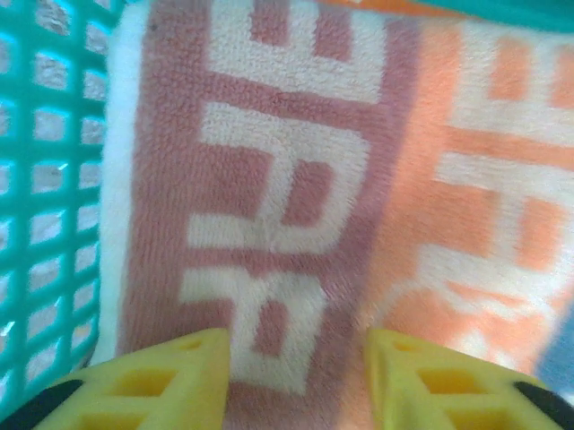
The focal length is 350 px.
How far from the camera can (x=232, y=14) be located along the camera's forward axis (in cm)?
7.7

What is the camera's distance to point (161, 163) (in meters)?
0.08

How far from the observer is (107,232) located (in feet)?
0.26

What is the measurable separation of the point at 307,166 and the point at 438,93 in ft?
0.12

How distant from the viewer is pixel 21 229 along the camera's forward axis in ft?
0.22

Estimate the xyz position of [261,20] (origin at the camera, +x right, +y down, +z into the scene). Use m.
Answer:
(-0.007, -0.044, 0.078)

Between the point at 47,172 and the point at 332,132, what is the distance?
6.3 centimetres

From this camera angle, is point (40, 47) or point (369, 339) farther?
point (369, 339)

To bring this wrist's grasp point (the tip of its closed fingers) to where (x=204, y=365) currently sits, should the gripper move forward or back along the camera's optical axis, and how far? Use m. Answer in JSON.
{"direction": "back", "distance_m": 0.021}

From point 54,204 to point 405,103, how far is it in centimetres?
8.4

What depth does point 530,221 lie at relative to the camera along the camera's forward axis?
0.295 feet

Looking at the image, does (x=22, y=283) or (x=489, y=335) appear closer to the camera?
(x=22, y=283)

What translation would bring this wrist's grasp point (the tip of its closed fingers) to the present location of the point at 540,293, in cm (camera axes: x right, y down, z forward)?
(6.6, -1.4, 0.1)

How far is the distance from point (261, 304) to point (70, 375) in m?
0.04

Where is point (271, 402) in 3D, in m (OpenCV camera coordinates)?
(-0.006, 0.052, 0.097)

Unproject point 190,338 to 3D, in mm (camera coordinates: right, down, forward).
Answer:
(-24, 29, 83)

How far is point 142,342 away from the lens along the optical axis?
90mm

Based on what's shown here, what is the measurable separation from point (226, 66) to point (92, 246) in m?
0.06

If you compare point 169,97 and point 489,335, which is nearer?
point 169,97

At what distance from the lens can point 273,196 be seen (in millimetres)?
86

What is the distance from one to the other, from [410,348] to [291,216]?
0.135 feet

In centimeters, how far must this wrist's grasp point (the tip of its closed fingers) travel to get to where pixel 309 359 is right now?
0.6

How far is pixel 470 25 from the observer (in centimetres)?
8.8

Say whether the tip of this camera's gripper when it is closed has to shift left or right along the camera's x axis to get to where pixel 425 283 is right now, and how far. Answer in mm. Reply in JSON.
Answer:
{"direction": "right", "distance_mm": 34}

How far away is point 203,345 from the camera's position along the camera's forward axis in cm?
7.9
